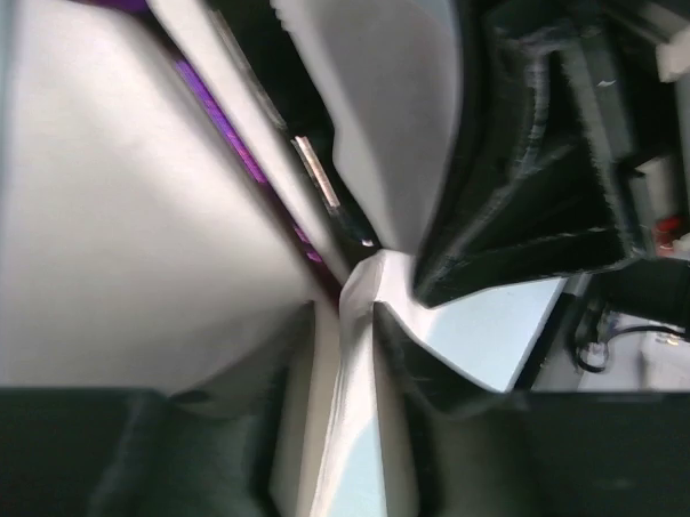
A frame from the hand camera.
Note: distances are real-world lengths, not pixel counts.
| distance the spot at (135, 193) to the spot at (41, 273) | 2.6 centimetres |
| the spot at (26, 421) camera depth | 3.3 centimetres |
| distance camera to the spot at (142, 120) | 10.2 centimetres |
